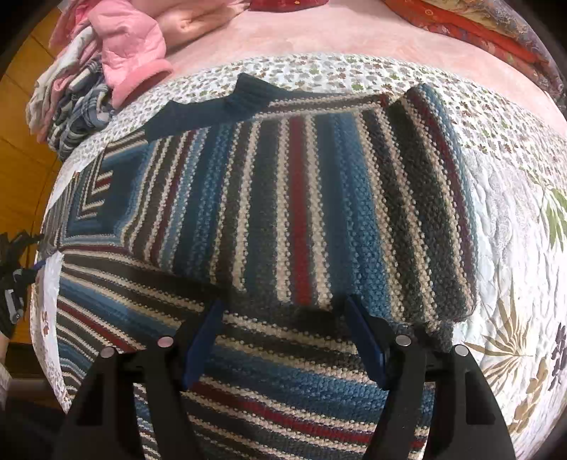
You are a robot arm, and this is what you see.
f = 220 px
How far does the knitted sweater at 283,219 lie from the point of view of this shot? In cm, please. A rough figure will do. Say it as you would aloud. Fourteen centimetres.
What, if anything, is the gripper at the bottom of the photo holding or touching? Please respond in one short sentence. The gripper's jaws are open and positioned at the striped knitted garment, with nothing visibly grasped between them.
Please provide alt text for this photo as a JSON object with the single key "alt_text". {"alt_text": "A partly folded striped knitted garment lies on patterned fabric in front of an open black gripper, with other textiles in the background."}
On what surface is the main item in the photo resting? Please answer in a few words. A white fabric with a botanical print
